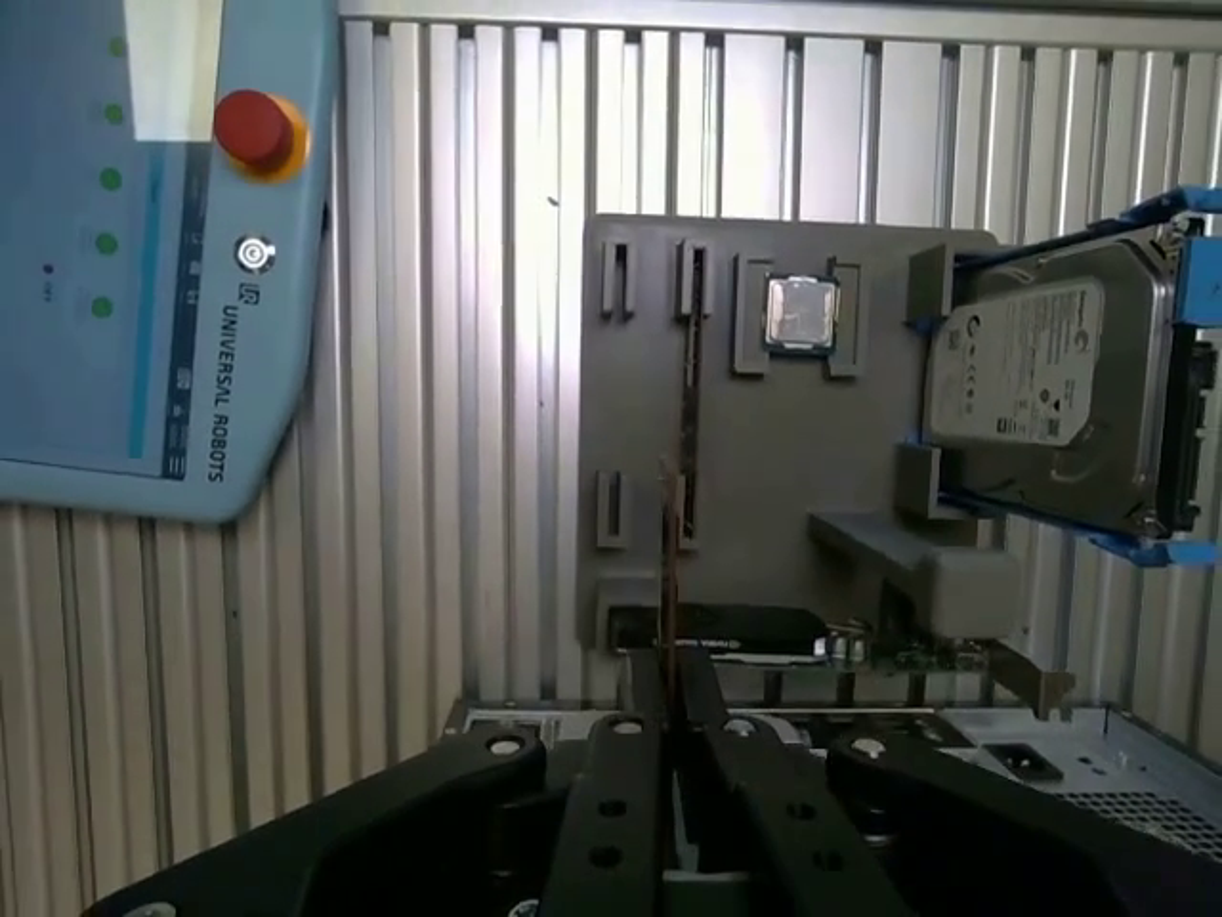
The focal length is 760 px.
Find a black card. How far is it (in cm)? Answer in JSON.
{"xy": [745, 625], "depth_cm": 33.1}
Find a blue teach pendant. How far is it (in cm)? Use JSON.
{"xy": [151, 249], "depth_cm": 33.1}
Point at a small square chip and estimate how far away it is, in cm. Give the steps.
Pixel: (799, 314)
Edge pixels: (799, 349), (804, 275)
Span in the image = sqrt((804 - 799)**2 + (349 - 275)**2) = 74 px
Real span ~ 3.5 cm
Distance from the camera = focal length * real span / span in the image = 760 * 3.5 / 74 = 35.9 cm
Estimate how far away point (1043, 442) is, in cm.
28.6
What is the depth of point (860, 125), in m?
0.371
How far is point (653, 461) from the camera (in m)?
0.375
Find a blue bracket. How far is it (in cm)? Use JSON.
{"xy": [1127, 549], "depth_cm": 24.7}
